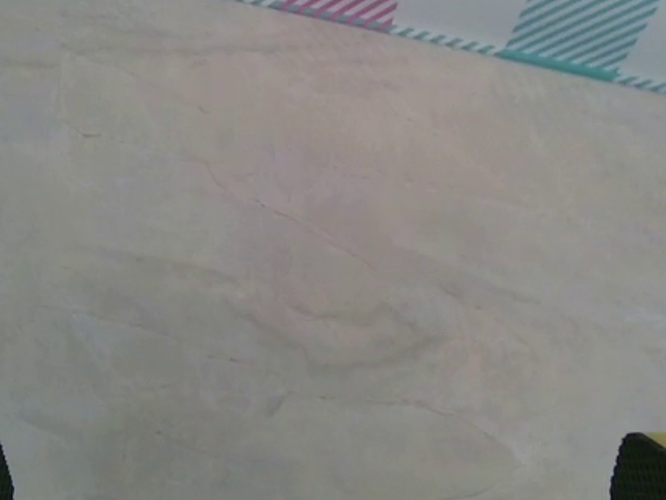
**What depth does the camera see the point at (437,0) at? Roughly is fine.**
43 centimeters

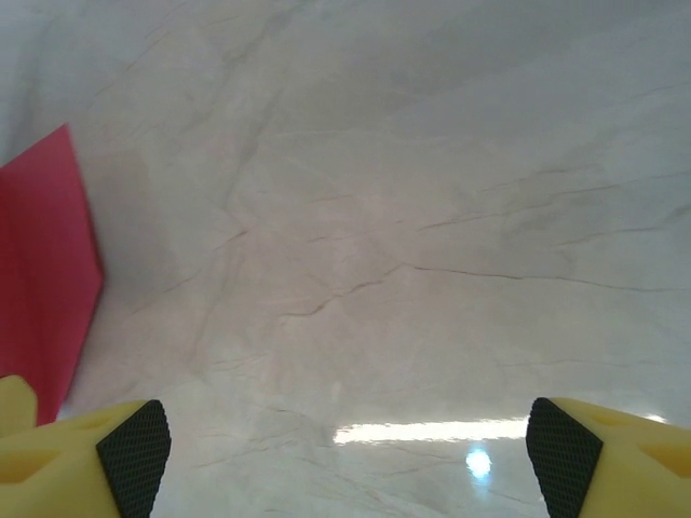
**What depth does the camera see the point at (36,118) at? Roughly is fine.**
27 centimeters

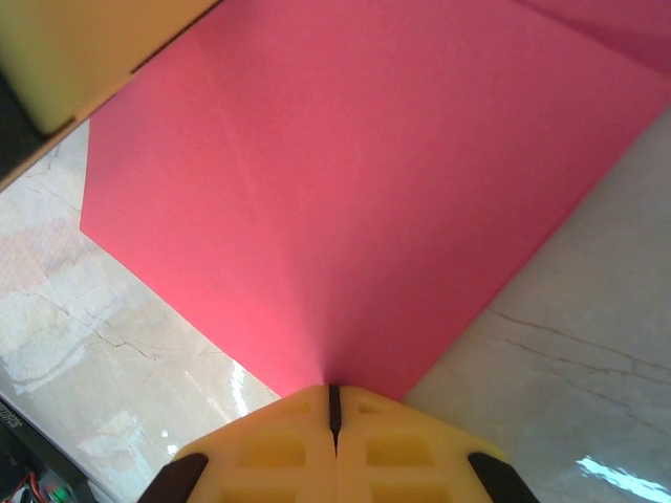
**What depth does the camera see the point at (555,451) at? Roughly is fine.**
7 centimeters

